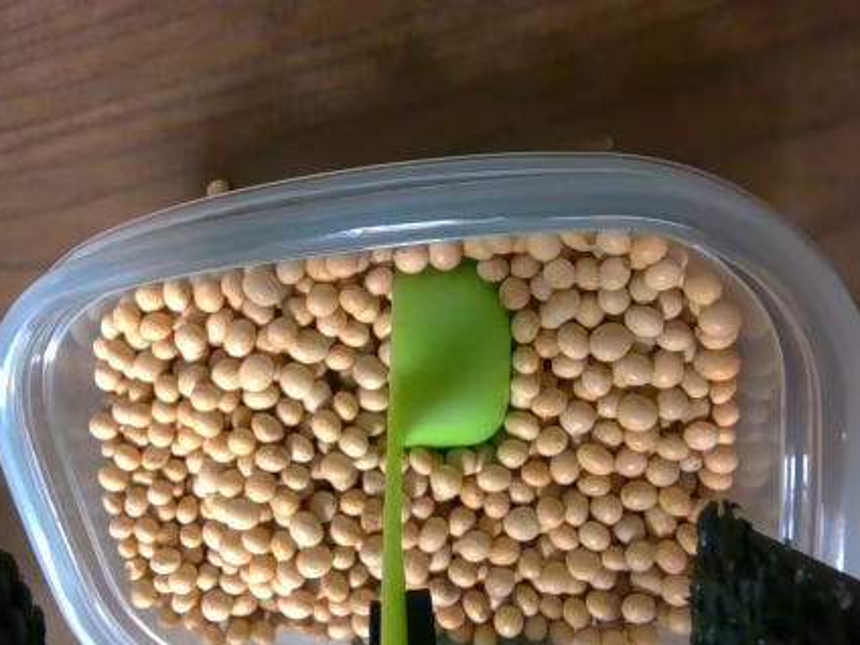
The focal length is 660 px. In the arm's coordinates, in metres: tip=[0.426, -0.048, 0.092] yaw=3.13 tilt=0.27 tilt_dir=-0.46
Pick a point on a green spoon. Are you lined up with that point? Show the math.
Green spoon: pixel (449, 402)
Where the gripper would land: (399, 453)
Error right in the picture ≈ 0.010 m
Error up in the picture ≈ 0.014 m
Picture right, in the arm's axes = (cos(yaw), sin(yaw)) = (cos(3.13), sin(3.13)) = (-1.000, 0.012)
Picture up, in the arm's axes = (-sin(yaw), cos(yaw)) = (-0.012, -1.000)
Move = error right * picture right + error up * picture up = 0.010 * (-1.000, 0.012) + 0.014 * (-0.012, -1.000) = (-0.010, -0.014) m
Goal = tip + move = (0.426, -0.048) + (-0.010, -0.014) = (0.416, -0.062) m
Length of the move = sqrt((-0.010)^2 + (-0.014)^2) = 0.017 m
Lined up (within 0.02 m)? 0.017 < 0.02, so yes
